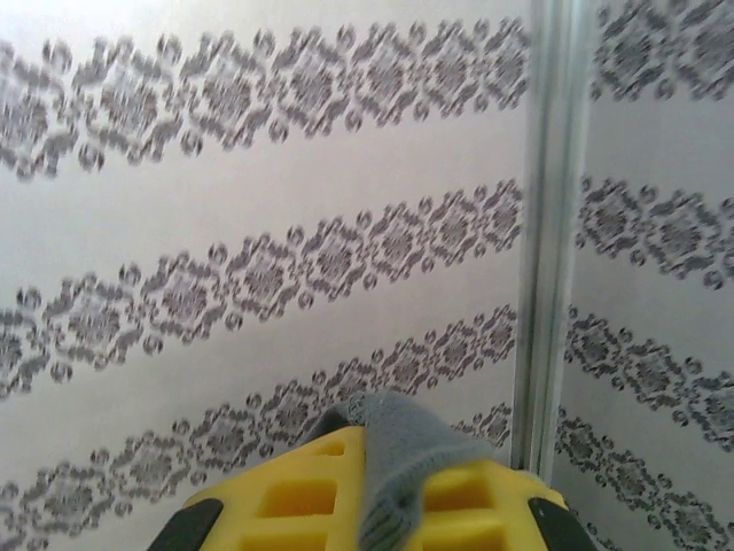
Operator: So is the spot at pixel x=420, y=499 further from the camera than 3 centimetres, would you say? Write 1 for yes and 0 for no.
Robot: 1
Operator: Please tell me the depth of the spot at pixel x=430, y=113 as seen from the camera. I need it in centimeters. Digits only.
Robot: 36.7
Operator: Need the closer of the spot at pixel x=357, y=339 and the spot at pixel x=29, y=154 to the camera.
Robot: spot at pixel x=29, y=154
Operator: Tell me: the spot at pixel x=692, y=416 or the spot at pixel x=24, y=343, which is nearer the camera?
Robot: spot at pixel x=24, y=343
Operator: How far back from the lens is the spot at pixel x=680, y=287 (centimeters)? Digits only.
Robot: 35.7
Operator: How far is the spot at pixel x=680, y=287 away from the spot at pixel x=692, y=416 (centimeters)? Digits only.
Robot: 11.4
